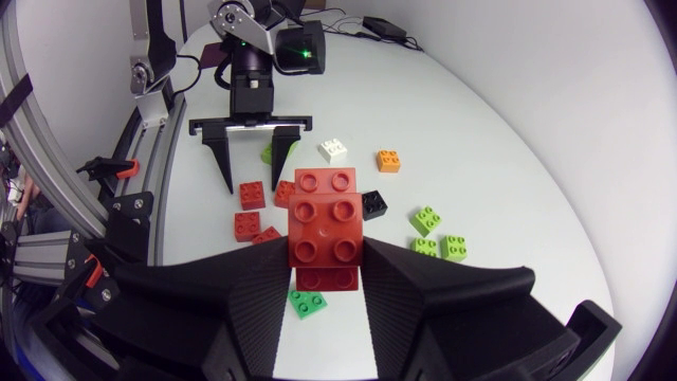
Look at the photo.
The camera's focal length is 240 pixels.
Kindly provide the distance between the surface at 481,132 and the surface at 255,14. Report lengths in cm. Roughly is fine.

~56 cm

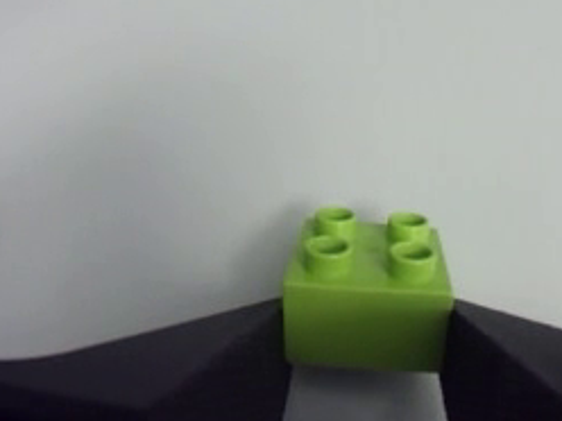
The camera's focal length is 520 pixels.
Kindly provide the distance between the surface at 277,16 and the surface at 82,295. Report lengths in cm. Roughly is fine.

~11 cm

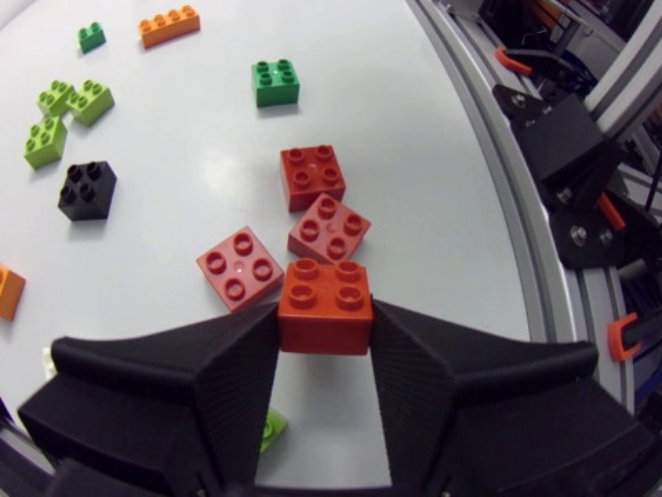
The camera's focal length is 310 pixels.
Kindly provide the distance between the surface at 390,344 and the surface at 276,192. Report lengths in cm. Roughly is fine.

~13 cm

